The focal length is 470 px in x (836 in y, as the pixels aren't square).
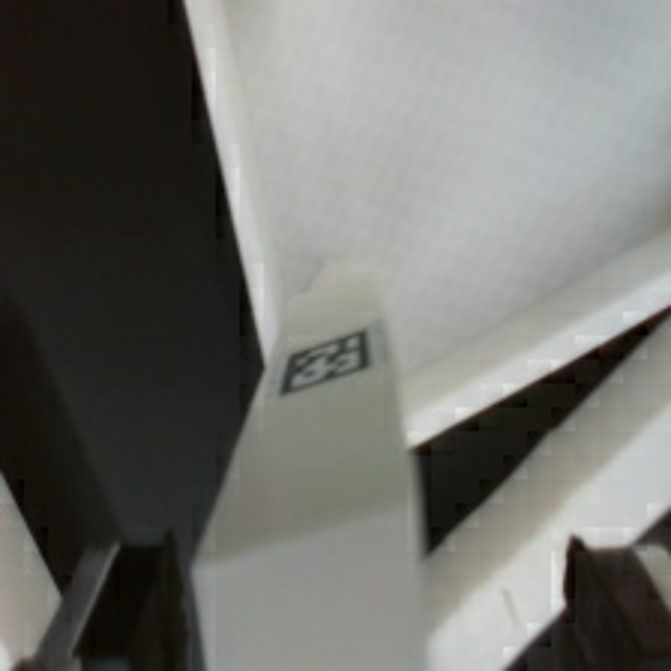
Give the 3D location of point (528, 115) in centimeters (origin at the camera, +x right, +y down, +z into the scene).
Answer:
(7.1, -4.5, 17.8)

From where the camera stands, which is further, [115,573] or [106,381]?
[106,381]

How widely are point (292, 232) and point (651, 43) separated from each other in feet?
0.455

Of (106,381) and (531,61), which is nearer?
(531,61)

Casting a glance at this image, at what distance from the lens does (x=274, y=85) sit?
180 millimetres

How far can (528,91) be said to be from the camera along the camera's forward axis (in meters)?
0.177

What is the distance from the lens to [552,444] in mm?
190

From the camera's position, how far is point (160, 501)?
0.206 meters

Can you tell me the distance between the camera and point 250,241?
0.177 m

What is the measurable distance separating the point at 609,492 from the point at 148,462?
181 millimetres

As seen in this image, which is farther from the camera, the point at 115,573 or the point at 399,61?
the point at 399,61

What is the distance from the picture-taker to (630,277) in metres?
0.182

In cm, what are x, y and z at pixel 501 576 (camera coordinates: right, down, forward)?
(5.9, 5.1, 17.3)

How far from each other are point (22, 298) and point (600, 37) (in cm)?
23.3

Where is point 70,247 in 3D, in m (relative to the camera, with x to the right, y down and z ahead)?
(-0.109, -0.019, 0.192)

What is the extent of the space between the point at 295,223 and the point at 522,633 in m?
0.122

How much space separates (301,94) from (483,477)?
0.115m

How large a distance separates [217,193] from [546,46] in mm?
128

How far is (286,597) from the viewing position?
2.93 inches

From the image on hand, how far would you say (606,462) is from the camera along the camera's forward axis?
6.54 inches

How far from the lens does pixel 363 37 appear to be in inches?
6.94

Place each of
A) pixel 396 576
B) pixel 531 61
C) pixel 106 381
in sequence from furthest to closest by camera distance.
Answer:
pixel 106 381 > pixel 531 61 > pixel 396 576

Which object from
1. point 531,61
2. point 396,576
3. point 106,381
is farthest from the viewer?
point 106,381
